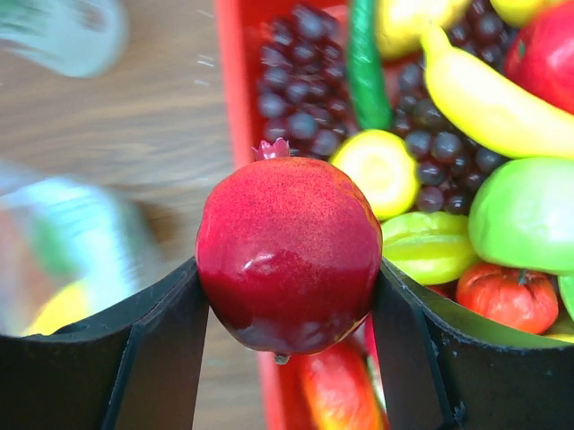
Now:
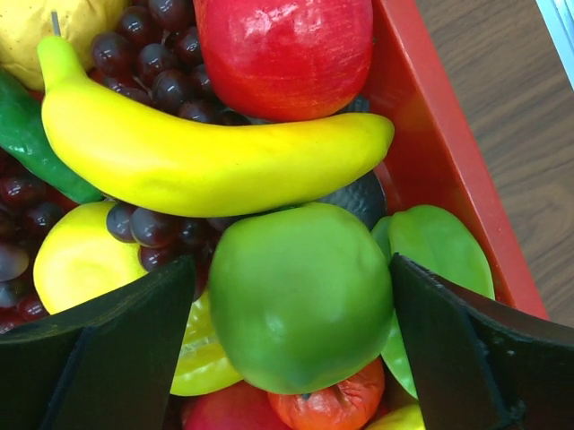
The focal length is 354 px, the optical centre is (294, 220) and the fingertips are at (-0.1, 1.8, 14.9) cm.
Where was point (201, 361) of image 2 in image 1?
[426, 254]
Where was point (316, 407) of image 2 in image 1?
[514, 299]
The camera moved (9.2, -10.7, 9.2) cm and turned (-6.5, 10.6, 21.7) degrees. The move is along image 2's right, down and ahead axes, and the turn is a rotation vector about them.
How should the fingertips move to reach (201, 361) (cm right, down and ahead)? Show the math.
In image 1: (426, 254)
Lens distortion: small
Without the rotation = (426, 254) rotated by (6.5, -10.6, -21.7) degrees = (353, 177)
Disparity in y = 177 - 361 = -184 px
Pixels from centre = 177 - 220 = -43 px
Depth = (focal length * move down - pixels from centre * move ahead) / disparity = (354 * (-10.7) - (-43) * 9.2) / (-184) = (-3787.8 - (-395.6)) / (-184) = -3392.2 / (-184) = 18.4 cm
Right of the camera = (x - centre x) * depth / focal length = (201 - 294) * 18.4 / 354 = -4.8 cm
Down from the camera = (y - centre y) * depth / focal length = (361 - 220) * 18.4 / 354 = 7.3 cm
From the fingertips = (right, down, depth) - fingertips = (-4.8, 7.3, 18.4) - (-0.1, 1.8, 14.9) = (-4.7, 5.5, 3.5) cm
Between the fingers? no
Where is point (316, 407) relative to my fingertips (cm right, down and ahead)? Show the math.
In image 1: (514, 299)
Lens distortion: small
Without the rotation = (514, 299) rotated by (6.5, -10.6, -21.7) degrees = (437, 187)
Disparity in y = 187 - 407 = -220 px
Pixels from centre = 187 - 220 = -33 px
Depth = (focal length * move down - pixels from centre * move ahead) / disparity = (354 * (-10.7) - (-33) * 9.2) / (-220) = (-3787.8 - (-303.6)) / (-220) = -3484.2 / (-220) = 15.8 cm
Right of the camera = (x - centre x) * depth / focal length = (316 - 294) * 15.8 / 354 = 1.0 cm
Down from the camera = (y - centre y) * depth / focal length = (407 - 220) * 15.8 / 354 = 8.3 cm
From the fingertips = (right, down, depth) - fingertips = (1.0, 8.3, 15.8) - (-0.1, 1.8, 14.9) = (1.1, 6.5, 0.9) cm
Between the fingers? no
